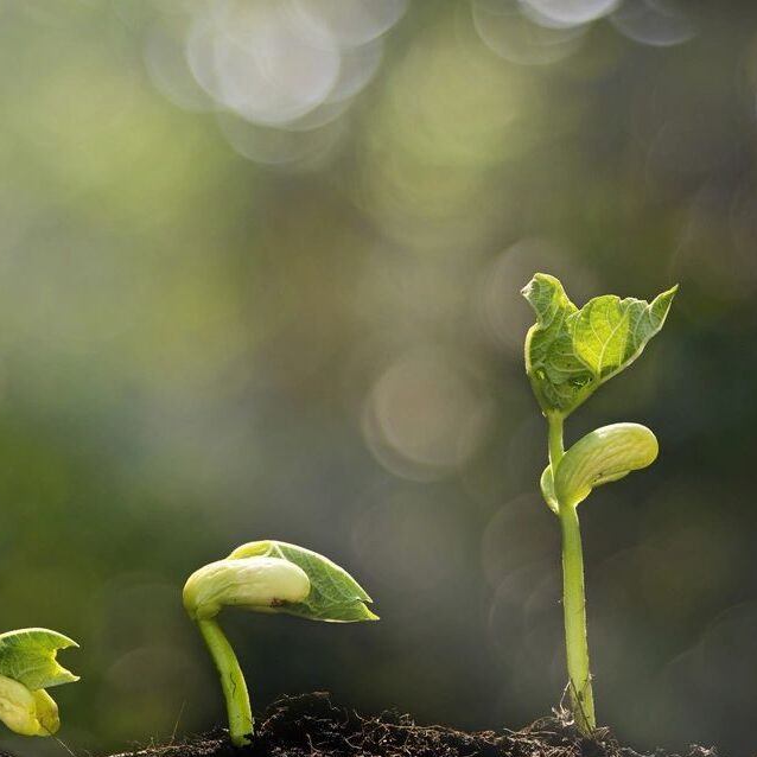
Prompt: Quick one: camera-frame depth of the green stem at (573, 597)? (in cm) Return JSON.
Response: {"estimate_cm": 20.5}

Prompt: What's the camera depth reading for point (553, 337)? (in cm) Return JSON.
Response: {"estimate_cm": 20.0}

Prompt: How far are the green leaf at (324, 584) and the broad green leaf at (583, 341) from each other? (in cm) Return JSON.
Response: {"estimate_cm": 5.0}

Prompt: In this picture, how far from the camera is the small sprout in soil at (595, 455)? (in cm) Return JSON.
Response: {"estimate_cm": 20.0}

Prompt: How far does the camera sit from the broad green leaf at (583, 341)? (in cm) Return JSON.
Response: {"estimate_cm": 19.9}

